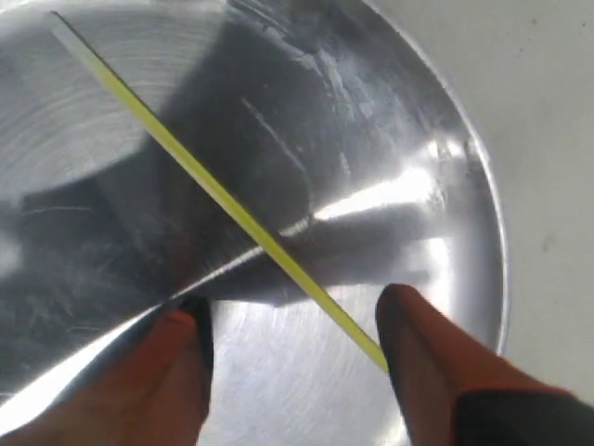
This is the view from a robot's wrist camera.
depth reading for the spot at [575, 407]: 6.5 cm
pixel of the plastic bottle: not in view
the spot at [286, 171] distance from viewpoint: 17.6 cm
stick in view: yes
